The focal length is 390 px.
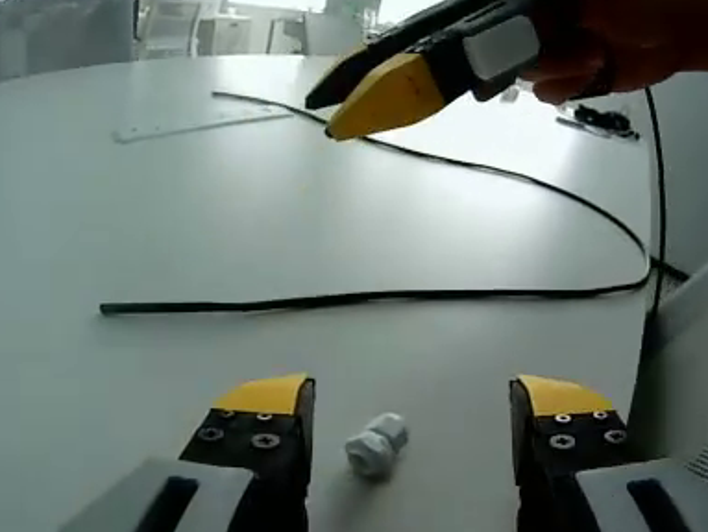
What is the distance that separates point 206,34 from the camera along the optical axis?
9.937 feet

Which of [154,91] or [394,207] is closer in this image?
[394,207]

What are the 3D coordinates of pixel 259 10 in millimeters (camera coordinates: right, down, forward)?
(-1196, -2850, 3706)

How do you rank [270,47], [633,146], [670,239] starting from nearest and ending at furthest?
1. [633,146]
2. [670,239]
3. [270,47]

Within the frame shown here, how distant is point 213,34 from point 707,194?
13.700 ft

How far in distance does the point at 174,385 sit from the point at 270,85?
2.452 ft

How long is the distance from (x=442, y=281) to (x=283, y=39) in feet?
12.055

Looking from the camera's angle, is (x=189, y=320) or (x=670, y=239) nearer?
(x=189, y=320)

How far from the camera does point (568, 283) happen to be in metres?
0.335

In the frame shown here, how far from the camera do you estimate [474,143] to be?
2.205 ft

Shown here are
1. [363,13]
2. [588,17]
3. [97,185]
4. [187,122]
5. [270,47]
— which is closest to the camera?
[588,17]

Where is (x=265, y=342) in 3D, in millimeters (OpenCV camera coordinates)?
(-55, 48, 235)

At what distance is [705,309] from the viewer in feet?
0.818

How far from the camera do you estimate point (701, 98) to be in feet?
4.605

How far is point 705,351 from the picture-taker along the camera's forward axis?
22.4 cm

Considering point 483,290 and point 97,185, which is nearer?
point 483,290

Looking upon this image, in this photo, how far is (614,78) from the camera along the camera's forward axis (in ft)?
0.553

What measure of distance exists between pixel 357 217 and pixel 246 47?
149.33 inches

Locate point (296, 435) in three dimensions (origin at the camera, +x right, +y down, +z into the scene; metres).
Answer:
(-0.015, 0.040, 0.087)

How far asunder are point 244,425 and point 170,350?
15.0 centimetres

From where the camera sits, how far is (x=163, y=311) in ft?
0.769

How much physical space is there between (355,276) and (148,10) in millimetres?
3326

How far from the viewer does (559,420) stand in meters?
0.083
